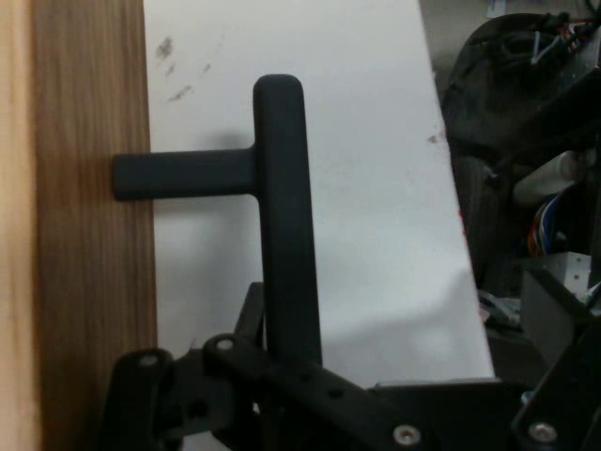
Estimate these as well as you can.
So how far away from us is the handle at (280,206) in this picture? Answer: 6.3 inches, roughly.
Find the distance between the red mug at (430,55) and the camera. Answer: I don't see the red mug anywhere in the frame.
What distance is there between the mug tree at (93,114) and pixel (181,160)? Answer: I don't see the mug tree anywhere in the frame.
